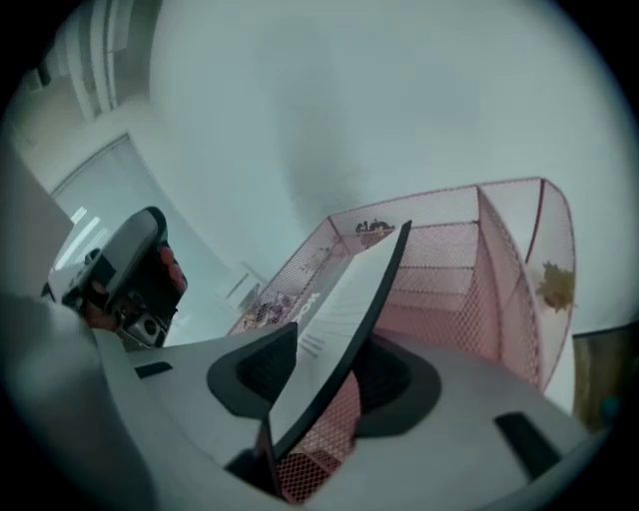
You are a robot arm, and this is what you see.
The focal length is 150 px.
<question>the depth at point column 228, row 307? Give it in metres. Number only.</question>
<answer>1.055</answer>
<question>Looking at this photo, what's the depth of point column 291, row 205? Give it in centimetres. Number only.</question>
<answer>60.7</answer>
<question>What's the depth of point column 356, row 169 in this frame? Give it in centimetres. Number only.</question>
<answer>40.5</answer>
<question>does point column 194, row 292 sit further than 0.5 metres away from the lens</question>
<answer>yep</answer>
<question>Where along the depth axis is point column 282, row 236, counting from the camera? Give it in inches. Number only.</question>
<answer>30.0</answer>
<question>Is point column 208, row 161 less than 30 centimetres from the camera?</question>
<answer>nope</answer>
